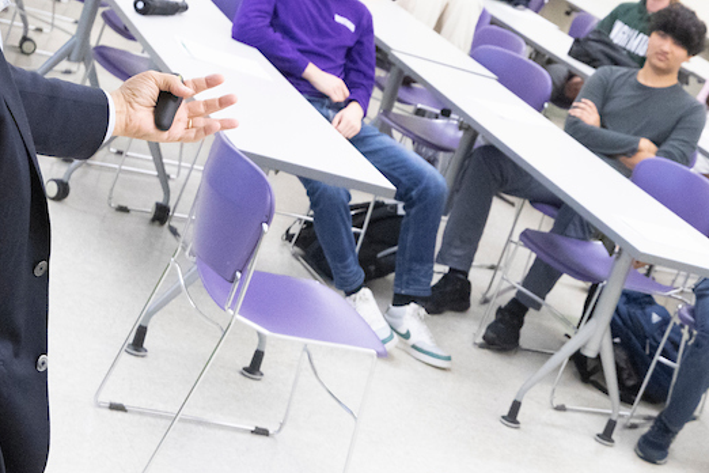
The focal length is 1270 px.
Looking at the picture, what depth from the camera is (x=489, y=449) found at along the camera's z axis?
3.63m

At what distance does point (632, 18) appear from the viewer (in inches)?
246

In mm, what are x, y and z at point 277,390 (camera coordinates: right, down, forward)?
(-211, 423, 3556)

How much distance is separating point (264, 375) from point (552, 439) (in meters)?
0.90

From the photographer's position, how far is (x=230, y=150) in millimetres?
2904

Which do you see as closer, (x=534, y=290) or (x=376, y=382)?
(x=376, y=382)

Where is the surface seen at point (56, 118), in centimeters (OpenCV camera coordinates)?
(-35, -14, 150)

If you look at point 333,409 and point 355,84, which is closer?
point 333,409

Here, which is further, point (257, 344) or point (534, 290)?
point (534, 290)

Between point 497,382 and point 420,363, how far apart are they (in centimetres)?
26

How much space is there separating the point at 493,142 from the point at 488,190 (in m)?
0.48

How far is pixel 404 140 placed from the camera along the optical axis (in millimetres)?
5858

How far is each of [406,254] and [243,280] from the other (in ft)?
4.36

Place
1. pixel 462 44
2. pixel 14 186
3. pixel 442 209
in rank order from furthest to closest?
pixel 462 44
pixel 442 209
pixel 14 186

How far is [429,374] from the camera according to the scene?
3993 millimetres

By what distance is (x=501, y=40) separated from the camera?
227 inches

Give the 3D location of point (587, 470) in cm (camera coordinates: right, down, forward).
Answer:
(68, 68, 372)

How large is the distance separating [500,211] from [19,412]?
186 inches

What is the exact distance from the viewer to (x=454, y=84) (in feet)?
15.3

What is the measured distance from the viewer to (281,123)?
3524mm

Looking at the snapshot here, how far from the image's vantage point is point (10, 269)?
3.93ft

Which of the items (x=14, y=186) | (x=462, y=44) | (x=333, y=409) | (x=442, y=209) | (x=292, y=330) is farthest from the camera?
(x=462, y=44)

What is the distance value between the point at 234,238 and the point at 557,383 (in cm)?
178
